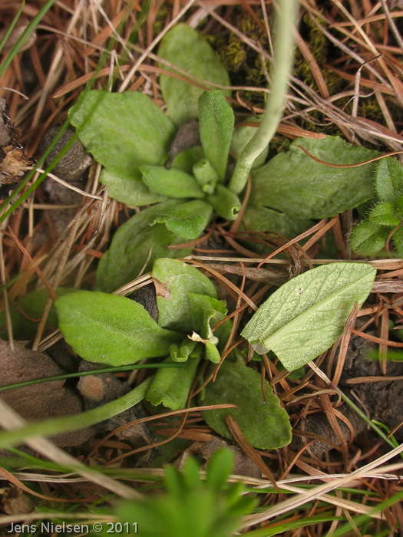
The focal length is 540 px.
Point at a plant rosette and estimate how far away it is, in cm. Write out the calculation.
Pixel: (205, 166)
Edges: (78, 136), (396, 201)
Apparent span = √((396 − 78)² + (201 − 136)²) = 325 px
Actual span ≈ 9.4 cm
Depth = focal length × actual span / apparent span = 540 × 9.4 / 325 = 15.6 cm
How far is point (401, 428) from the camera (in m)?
0.142
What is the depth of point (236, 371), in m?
0.140
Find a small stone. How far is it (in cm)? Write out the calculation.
Pixel: (71, 157)
Edges: (47, 129), (81, 176)
Apparent span = √((81 − 47)² + (176 − 129)²) = 58 px
Actual span ≈ 1.7 cm
Depth = focal length × actual span / apparent span = 540 × 1.7 / 58 = 15.8 cm
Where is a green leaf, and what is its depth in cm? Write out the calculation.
Pixel: (309, 311)
Edges: (257, 351), (372, 267)
Apparent span = √((372 − 257)² + (351 − 267)²) = 142 px
Actual span ≈ 3.7 cm
Depth = focal length × actual span / apparent span = 540 × 3.7 / 142 = 14.1 cm
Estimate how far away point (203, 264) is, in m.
0.149
